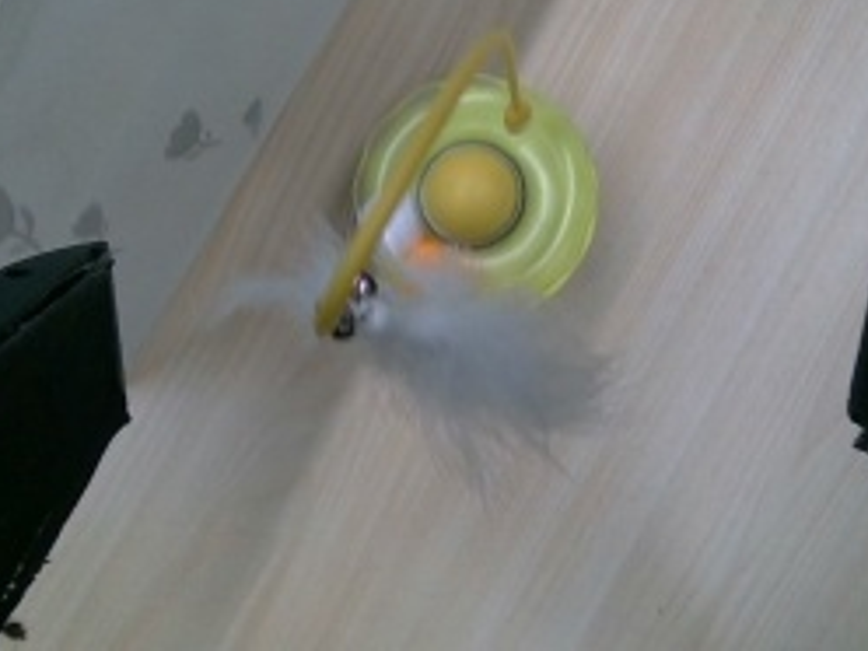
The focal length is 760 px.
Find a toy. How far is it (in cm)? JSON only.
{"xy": [477, 187], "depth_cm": 27.3}
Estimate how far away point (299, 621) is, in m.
0.311
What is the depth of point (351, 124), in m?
0.327
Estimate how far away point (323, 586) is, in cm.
31.1
